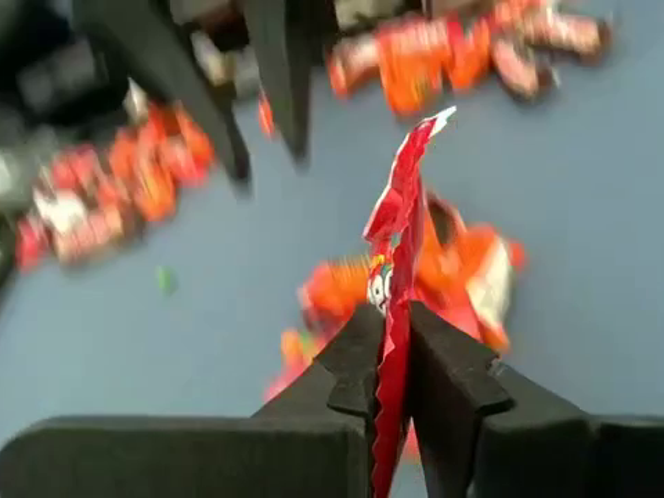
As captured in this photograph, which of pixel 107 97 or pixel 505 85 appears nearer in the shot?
pixel 107 97

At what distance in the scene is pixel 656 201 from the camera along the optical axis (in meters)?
0.259

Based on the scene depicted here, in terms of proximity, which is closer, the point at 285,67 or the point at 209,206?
the point at 285,67

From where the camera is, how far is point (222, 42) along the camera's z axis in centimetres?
19.6

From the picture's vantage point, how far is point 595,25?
0.359 meters

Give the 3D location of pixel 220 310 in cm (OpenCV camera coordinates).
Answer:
(-8.5, 4.7, 34.5)

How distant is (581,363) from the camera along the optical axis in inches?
8.63

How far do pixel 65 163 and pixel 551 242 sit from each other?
58.1 centimetres

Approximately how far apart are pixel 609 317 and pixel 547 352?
0.037 m

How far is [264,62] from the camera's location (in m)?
0.150

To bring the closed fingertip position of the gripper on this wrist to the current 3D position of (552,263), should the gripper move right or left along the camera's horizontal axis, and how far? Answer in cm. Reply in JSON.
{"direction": "right", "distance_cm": 11.7}

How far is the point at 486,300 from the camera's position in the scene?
9.51 inches

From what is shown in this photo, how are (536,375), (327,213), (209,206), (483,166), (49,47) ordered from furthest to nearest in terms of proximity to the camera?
1. (209,206)
2. (327,213)
3. (483,166)
4. (536,375)
5. (49,47)

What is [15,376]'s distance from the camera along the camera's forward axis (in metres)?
0.393

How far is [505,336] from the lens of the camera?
0.240m

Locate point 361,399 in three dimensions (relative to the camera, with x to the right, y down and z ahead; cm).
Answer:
(0.4, 2.1, 6.3)

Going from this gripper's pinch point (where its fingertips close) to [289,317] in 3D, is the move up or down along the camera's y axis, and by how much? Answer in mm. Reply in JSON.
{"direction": "down", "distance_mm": 28}

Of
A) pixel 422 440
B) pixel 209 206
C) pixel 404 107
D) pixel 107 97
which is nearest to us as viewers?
pixel 422 440

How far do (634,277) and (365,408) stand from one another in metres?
0.237

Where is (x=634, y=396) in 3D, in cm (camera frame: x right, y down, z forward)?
(14.1, 6.9, 20.1)

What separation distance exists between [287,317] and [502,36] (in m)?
0.317

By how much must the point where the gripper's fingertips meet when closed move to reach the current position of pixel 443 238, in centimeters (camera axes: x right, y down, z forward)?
(5.9, -2.7, 18.3)

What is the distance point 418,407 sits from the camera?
8.8 centimetres

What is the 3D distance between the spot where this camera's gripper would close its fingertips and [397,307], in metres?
0.020

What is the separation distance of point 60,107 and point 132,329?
22.6 centimetres

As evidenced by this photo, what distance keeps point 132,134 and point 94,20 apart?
0.444 metres
